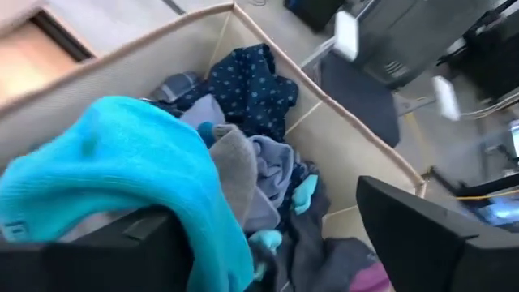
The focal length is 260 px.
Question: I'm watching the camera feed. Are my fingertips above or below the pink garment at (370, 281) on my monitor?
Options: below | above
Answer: above

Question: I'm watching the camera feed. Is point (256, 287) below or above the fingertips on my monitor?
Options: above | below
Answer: below

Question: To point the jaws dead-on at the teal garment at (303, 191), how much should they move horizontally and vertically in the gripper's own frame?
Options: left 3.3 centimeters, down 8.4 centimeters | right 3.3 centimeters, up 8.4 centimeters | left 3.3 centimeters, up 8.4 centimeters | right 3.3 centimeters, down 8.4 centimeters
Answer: right 3.3 centimeters, down 8.4 centimeters

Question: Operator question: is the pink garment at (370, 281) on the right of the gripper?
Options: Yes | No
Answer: Yes

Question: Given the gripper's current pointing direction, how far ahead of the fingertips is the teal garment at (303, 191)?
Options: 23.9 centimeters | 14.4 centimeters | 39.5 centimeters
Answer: 14.4 centimeters

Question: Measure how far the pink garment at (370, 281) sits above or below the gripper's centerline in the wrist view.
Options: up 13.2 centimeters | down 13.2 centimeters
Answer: down 13.2 centimeters

